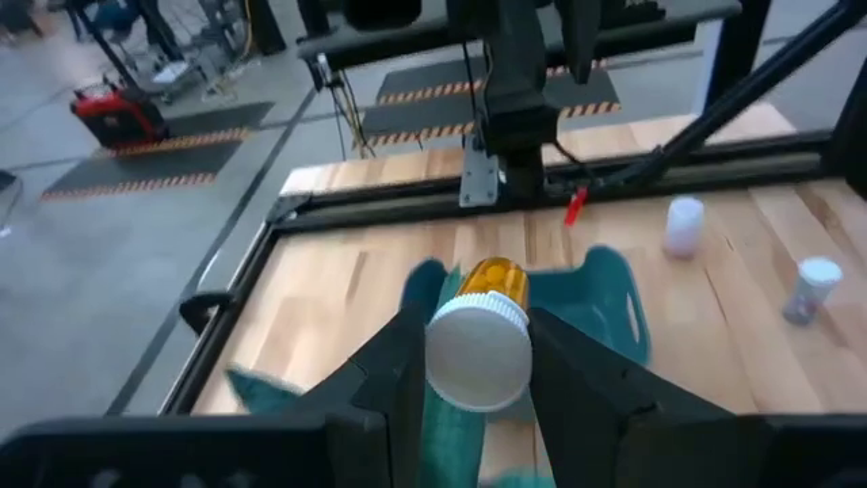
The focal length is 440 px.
If this image loads line by line from the top down, which of the white cap near x=477, y=338 or the small bottle near x=684, y=224 appears on screen first? -> The small bottle
Sweeping the small bottle near x=684, y=224 away from the white cap near x=477, y=338 means moving it which way in the image, left or right? -> Right
In a photo editor, should I drag the white cap near x=477, y=338 left or right to bring it horizontally closer to the small bottle near x=684, y=224? -> Right
Suppose the gripper picks items starting from the bottom of the frame and working up. Which of the white cap near x=477, y=338 or the small bottle near x=684, y=224 does it pick second? -> The small bottle
